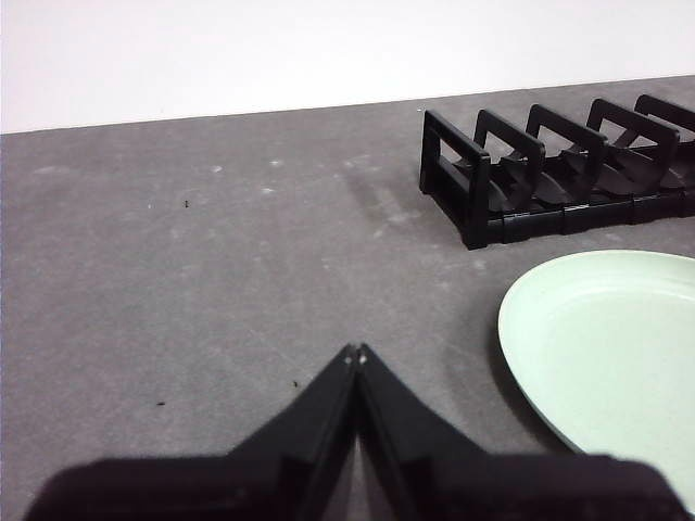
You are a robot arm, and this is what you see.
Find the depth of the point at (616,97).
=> 72.8 cm
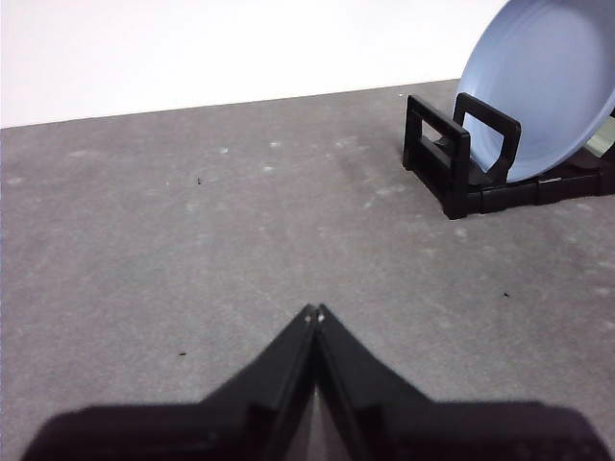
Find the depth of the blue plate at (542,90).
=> 39.9 cm
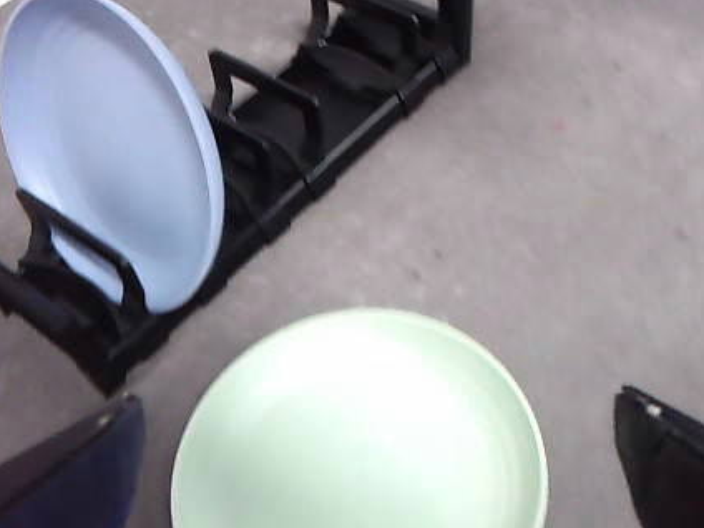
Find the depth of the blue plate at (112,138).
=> 47.5 cm
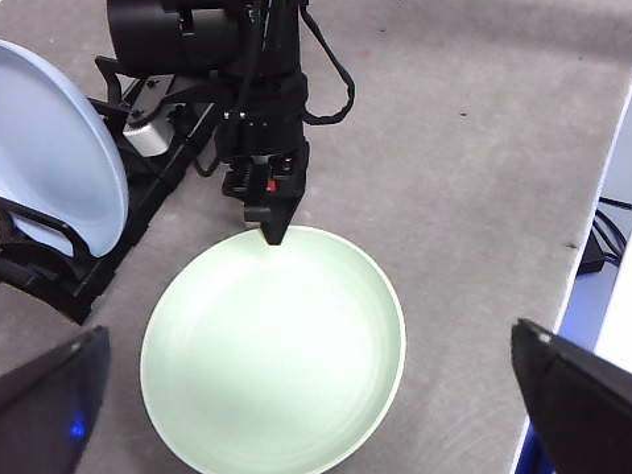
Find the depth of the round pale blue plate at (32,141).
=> 50.7 cm
